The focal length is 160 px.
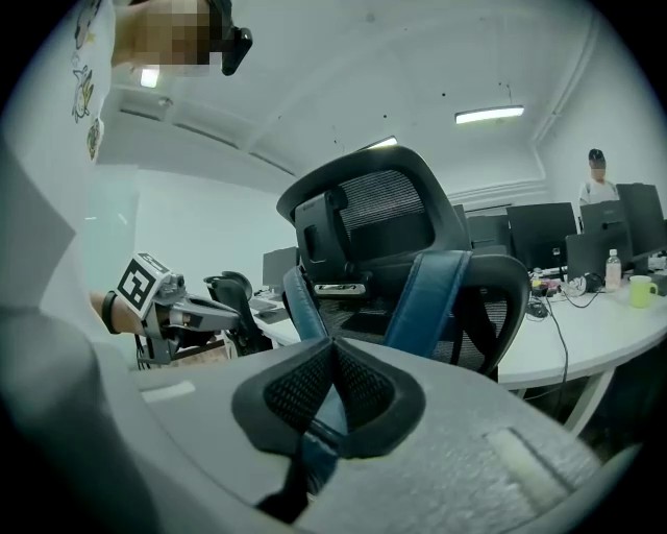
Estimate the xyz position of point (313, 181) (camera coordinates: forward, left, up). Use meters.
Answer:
(0.208, 0.030, 0.115)

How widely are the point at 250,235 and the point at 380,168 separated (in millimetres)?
2607

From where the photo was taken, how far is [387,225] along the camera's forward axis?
0.719 ft

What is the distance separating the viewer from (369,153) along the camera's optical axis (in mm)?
166

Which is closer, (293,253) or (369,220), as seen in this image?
(369,220)

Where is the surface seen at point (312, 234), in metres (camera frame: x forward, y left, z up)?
(0.214, 0.031, 0.040)

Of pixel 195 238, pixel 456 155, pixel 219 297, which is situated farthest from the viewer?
pixel 456 155

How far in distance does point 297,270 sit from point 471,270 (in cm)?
27.7

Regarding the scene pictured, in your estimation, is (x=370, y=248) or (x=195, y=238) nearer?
(x=370, y=248)

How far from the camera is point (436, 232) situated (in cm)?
19.5

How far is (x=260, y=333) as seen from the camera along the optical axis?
2.466 feet

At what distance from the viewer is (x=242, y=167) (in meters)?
2.257

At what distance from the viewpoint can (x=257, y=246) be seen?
96.16 inches

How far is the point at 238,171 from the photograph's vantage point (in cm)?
219.7

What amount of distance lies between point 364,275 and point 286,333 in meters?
0.566

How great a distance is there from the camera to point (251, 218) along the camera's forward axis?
238.7cm

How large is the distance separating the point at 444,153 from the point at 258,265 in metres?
3.734

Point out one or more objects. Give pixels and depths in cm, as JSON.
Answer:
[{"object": "chair", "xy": [396, 250], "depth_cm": 22.0}]
